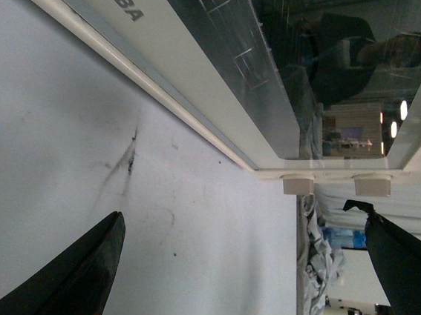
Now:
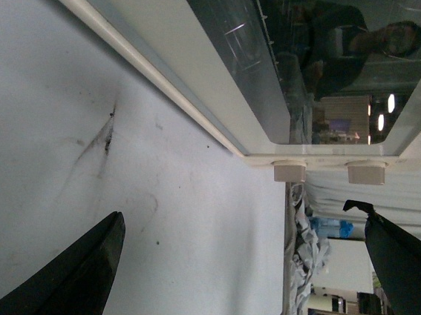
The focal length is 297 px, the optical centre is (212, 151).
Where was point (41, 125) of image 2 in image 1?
[77, 152]
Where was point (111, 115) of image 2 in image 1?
[133, 139]
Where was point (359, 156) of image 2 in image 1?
[365, 170]
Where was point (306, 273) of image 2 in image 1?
[320, 285]
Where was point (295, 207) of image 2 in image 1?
[307, 218]
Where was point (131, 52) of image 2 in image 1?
[152, 87]
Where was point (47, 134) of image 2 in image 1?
[81, 160]
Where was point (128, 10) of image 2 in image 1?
[150, 54]
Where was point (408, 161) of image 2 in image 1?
[412, 174]
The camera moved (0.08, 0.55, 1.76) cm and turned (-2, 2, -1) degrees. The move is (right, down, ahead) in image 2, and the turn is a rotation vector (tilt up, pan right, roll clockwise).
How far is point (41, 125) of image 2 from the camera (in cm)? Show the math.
In image 1: (77, 152)
Lens distortion: small
Without the rotation = (77, 152) rotated by (2, -2, 1) degrees = (64, 139)
Shift in x = 64 - 41 = 23 px
Pixels from centre = 64 - 212 = -148 px
Depth = (focal length * move right - pixels from centre * move ahead) / shift = (297 * 0.08 - (-148) * 1.76) / 23 = (23.76 - (-260.48)) / 23 = 284.24 / 23 = 12.4 cm
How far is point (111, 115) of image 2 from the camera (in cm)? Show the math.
In image 1: (133, 139)
Lens distortion: small
Without the rotation = (133, 139) rotated by (2, -2, 1) degrees = (122, 127)
Shift in y = 127 - 115 = 12 px
Pixels from centre = 127 - 151 = -24 px
Depth = (focal length * move down - pixels from centre * move ahead) / shift = (297 * 0.55 - (-24) * 1.76) / 12 = (163.35 - (-42.24)) / 12 = 205.59 / 12 = 17.1 cm
